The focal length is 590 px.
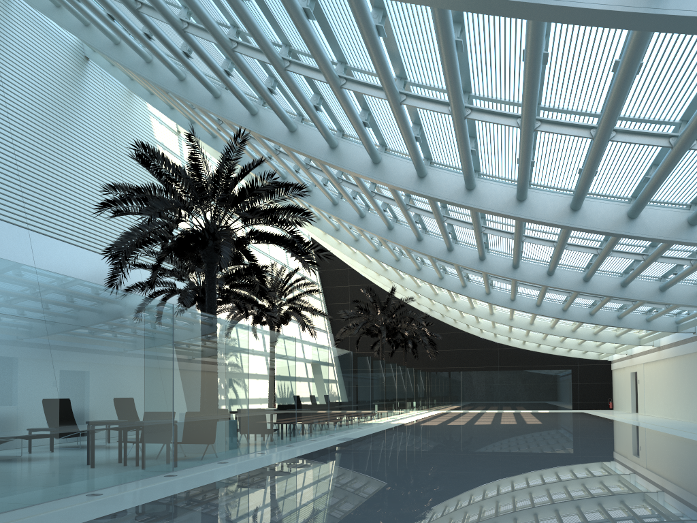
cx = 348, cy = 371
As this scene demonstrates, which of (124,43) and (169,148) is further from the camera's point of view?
(169,148)

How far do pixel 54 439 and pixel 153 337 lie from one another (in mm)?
2412

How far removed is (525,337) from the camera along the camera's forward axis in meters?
34.1

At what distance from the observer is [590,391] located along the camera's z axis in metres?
39.3

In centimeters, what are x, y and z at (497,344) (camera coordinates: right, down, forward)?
(1025, -187, 4091)

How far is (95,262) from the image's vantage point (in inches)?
724

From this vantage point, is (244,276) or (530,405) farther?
(530,405)

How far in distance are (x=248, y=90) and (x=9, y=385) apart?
8.51 metres

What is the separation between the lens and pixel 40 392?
667 cm

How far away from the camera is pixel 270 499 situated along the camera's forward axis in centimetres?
705

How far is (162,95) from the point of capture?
17.6 m

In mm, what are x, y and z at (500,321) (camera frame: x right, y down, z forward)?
(7324, -2449, 28569)

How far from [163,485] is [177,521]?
2.33 m

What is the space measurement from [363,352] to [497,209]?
107 feet

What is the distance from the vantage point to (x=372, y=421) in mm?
23292

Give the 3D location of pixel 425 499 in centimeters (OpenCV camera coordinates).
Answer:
(91, 149, 696)

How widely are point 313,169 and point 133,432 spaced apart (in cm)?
942

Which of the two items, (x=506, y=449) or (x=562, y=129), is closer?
(x=562, y=129)

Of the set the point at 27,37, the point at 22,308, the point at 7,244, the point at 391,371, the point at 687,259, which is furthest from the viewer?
the point at 391,371

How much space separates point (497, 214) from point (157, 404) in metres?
6.93

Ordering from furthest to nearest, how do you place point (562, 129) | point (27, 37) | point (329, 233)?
point (329, 233), point (27, 37), point (562, 129)

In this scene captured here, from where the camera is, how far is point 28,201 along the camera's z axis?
16.2 m

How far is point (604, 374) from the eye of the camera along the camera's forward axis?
39.1 meters
